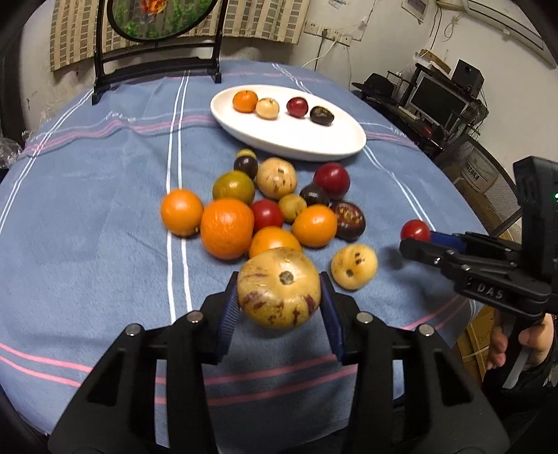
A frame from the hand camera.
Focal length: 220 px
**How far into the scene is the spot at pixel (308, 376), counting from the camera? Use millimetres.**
It's about 111 mm away.

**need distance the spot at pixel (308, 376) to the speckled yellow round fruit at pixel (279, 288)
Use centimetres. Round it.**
Best guess: 7 cm.

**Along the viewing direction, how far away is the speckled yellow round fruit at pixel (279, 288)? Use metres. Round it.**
Around 0.10 m.

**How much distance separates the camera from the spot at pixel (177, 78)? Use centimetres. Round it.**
It's 45 cm away.

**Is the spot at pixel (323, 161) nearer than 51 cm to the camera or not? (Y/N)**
Y

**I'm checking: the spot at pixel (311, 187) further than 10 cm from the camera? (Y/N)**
Y

